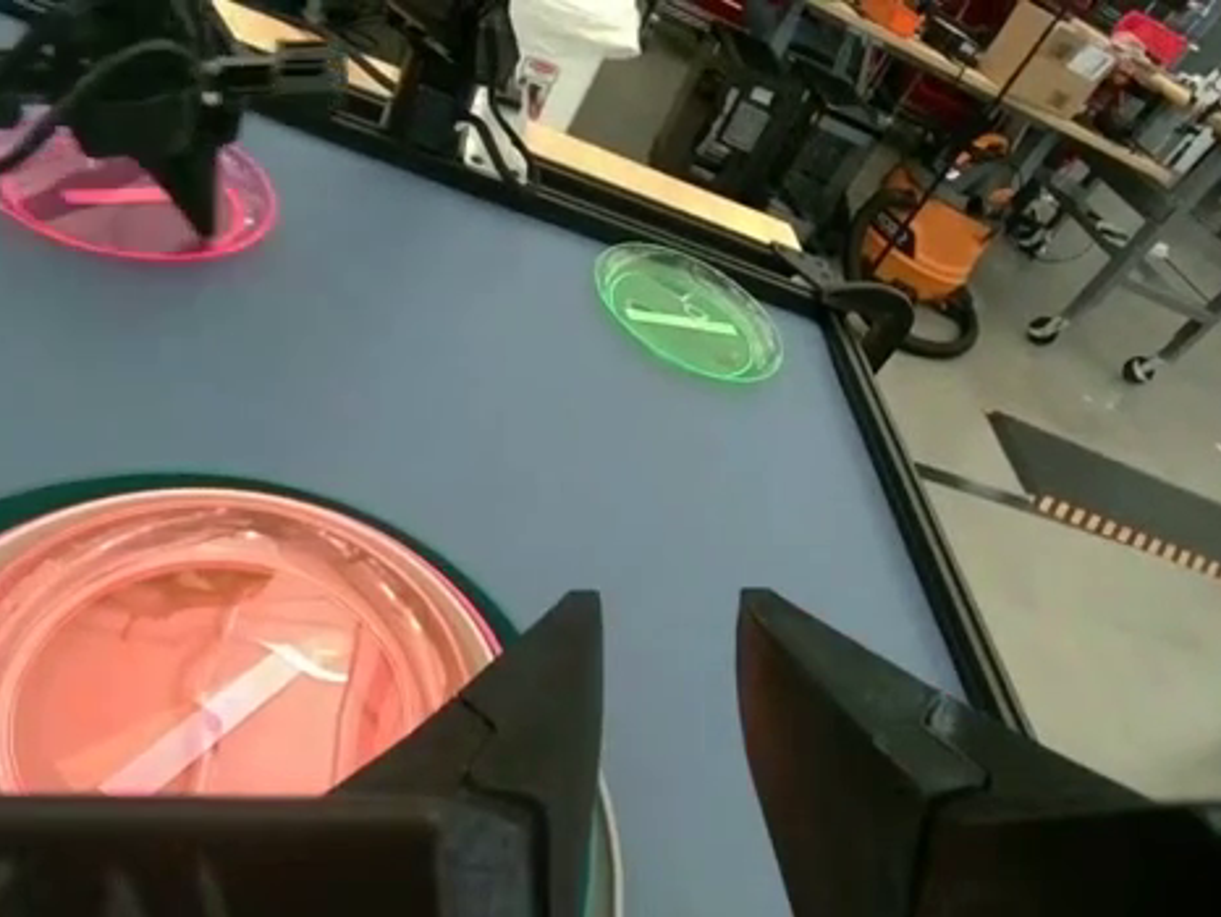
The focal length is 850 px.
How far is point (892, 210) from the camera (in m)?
2.666
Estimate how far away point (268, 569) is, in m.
0.309
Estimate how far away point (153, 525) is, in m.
0.296
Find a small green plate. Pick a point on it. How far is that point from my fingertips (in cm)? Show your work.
Where the fingertips would meet: at (663, 620), depth ≈ 10.9 cm
Small green plate: at (690, 310), depth ≈ 62.6 cm
Forward = object depth − fingertip depth = 62.6 − 10.9 = 51.7 cm
Right of the fingertips ≈ 7.0 cm
Down from the fingertips ≈ -14.0 cm
Distance = √(forward² + right² + down²) = √(51.7² + 7.0² + (-14.0)²) = 54.0 cm
